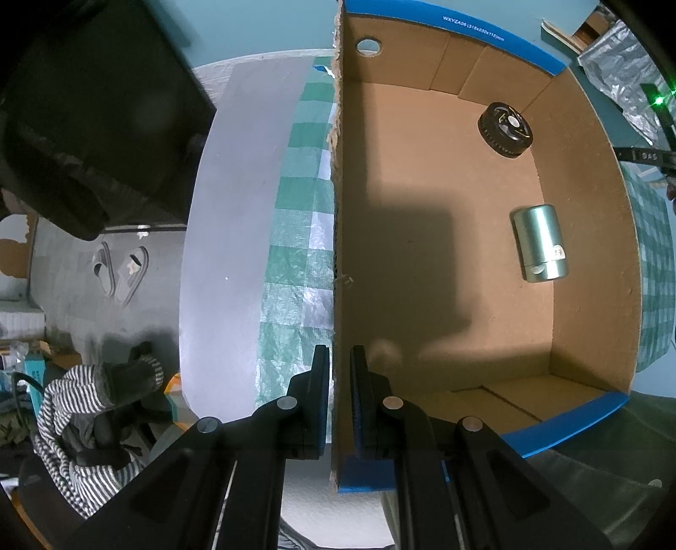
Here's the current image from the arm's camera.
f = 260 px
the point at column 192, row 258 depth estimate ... 0.198 m
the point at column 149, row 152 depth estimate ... 0.479 m
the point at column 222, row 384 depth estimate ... 0.190 m
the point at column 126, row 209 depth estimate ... 0.542 m
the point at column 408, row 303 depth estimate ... 0.192 m
